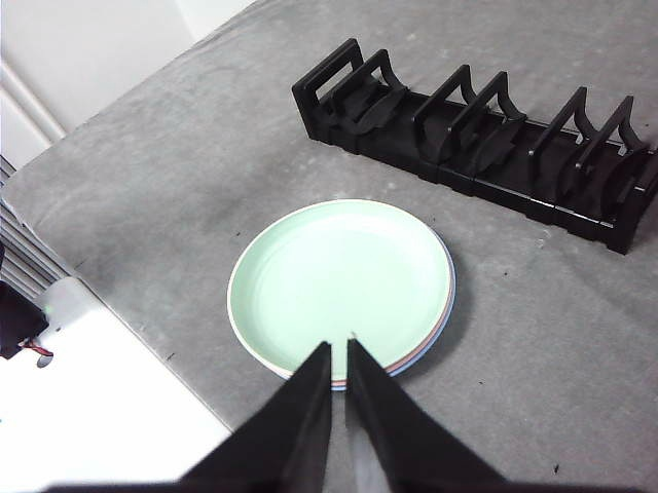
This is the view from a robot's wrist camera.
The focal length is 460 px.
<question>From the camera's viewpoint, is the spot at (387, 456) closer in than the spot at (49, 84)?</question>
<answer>yes</answer>
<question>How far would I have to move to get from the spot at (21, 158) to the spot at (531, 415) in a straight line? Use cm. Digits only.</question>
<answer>158</answer>
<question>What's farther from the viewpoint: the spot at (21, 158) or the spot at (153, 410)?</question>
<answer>spot at (21, 158)</answer>
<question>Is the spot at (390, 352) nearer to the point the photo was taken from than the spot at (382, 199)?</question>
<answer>yes</answer>
